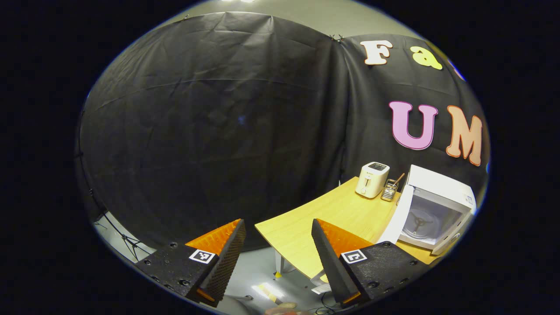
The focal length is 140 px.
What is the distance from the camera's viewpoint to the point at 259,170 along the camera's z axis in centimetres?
62.1

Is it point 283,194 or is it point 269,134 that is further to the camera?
point 283,194

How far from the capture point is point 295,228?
0.42 metres

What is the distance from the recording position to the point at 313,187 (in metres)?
0.90

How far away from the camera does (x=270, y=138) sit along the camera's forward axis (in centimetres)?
60.8

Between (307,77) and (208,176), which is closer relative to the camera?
(208,176)

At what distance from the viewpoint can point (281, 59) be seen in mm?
523

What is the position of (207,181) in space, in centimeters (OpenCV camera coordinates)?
(-30.1, 9.9, 51.6)

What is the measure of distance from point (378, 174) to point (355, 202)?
0.18 metres

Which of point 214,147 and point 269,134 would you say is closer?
point 214,147

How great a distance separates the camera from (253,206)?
25.77 inches

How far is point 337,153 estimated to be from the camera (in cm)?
90.4

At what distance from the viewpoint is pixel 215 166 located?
0.52 meters

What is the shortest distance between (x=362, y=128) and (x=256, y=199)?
80.4 cm

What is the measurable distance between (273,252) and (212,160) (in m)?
0.97

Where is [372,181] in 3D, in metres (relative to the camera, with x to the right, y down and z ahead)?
(0.436, 0.112, 0.544)

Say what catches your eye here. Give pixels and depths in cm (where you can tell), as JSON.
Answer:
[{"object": "white toaster", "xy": [372, 179], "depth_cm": 54.7}, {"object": "small wire holder", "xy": [389, 190]}, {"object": "microwave oven", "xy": [432, 210]}]

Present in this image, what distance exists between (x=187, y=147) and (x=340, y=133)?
0.86 meters
